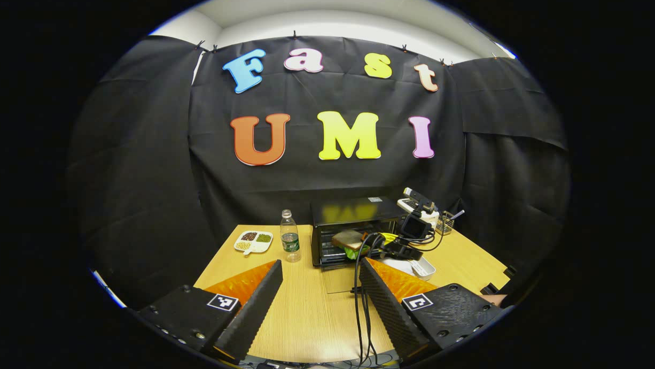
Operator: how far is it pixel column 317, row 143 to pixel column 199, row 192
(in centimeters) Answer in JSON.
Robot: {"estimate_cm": 70.1}
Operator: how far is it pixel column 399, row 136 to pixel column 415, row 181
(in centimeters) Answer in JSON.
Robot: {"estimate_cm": 32.2}
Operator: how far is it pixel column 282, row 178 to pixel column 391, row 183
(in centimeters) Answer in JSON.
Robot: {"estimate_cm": 59.4}
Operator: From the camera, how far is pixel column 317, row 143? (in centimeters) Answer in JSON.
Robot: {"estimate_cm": 82.8}
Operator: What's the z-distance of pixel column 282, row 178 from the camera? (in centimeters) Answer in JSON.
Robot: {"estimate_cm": 83.5}
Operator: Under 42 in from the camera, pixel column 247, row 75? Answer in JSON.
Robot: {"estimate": true}
